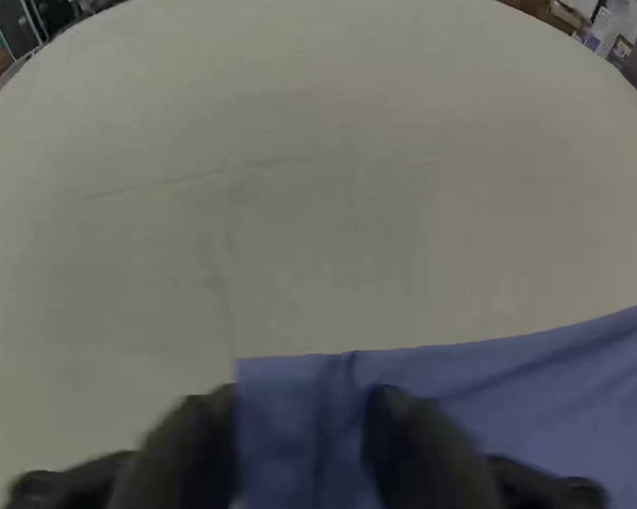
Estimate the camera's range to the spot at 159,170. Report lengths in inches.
Roughly 10 inches from the viewpoint.
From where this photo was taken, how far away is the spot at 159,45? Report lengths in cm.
29 centimeters or so.
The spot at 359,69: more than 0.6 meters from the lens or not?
no
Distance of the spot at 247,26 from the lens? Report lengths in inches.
Estimated at 11 inches.
